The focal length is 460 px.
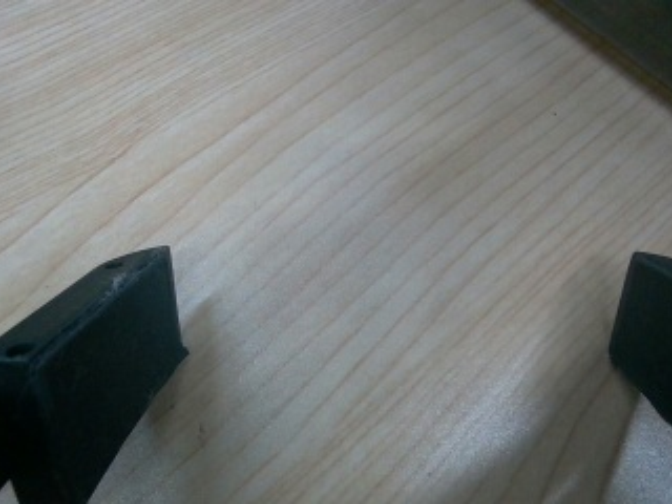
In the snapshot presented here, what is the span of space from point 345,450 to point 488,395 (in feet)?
0.101

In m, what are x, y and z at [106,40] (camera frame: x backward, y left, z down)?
(-0.138, 0.068, -0.063)

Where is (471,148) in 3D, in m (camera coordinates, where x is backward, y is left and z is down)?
(-0.117, -0.035, -0.027)

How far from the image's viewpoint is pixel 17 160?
12.0 cm

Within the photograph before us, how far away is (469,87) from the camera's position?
0.126 meters

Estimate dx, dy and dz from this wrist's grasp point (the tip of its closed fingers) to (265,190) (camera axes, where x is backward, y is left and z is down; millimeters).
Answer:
(-1, 31, -23)

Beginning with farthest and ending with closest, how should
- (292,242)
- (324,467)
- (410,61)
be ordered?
(410,61)
(292,242)
(324,467)

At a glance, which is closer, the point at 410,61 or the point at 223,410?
the point at 223,410

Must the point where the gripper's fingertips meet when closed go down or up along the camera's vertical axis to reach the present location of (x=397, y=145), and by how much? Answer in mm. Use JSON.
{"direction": "up", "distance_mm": 35}

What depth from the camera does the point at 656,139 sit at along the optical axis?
0.384ft

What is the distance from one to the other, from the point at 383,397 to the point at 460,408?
0.052 feet

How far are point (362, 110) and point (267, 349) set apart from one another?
6.8cm

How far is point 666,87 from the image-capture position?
124 mm

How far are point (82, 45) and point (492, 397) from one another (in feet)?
0.485

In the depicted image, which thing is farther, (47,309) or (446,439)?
(446,439)

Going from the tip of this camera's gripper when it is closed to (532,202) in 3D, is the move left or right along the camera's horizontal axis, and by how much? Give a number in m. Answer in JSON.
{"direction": "right", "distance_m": 0.034}

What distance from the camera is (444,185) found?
11.3cm

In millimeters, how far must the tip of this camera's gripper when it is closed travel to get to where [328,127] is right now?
44

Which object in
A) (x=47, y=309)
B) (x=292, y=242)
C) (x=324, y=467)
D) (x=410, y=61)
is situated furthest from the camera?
(x=410, y=61)

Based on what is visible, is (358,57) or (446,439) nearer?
(446,439)

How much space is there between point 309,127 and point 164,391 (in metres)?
0.073

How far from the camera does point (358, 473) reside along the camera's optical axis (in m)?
0.086

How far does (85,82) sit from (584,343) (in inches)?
5.74

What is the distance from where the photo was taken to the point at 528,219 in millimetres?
108

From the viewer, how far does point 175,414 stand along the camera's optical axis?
92 millimetres

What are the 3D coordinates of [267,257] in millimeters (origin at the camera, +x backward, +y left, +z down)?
(-106, 16, 1)

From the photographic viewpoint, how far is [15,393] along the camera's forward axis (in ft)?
0.181
